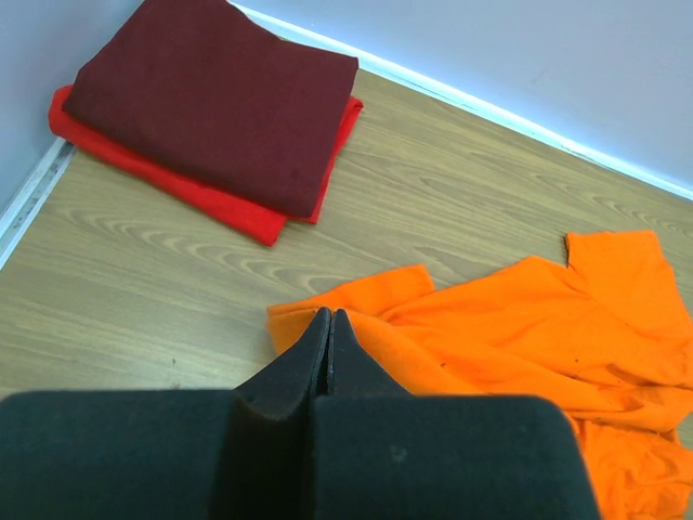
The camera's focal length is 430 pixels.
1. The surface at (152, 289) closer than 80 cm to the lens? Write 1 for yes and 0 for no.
1
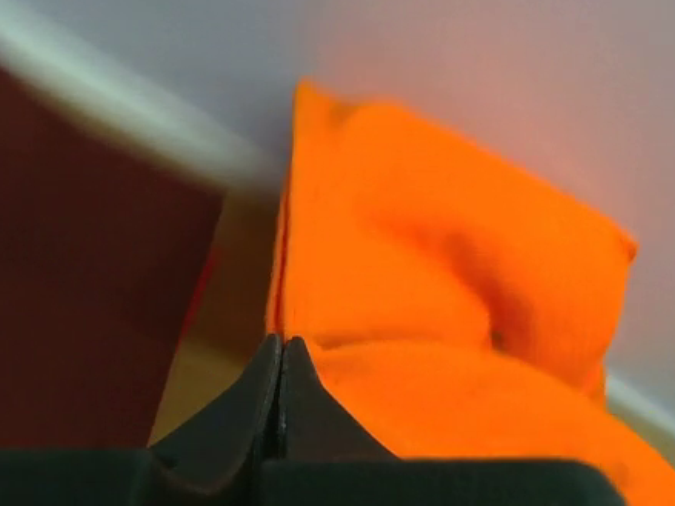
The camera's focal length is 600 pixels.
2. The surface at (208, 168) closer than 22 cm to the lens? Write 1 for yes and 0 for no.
0
